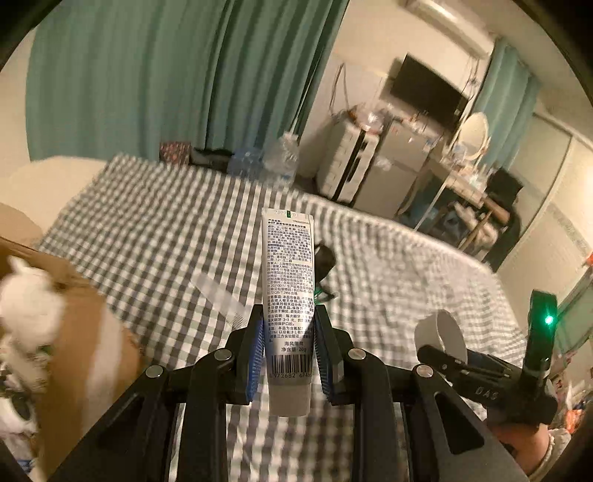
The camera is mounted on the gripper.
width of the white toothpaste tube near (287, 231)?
23 millimetres.
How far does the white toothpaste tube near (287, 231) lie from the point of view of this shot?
125 millimetres.
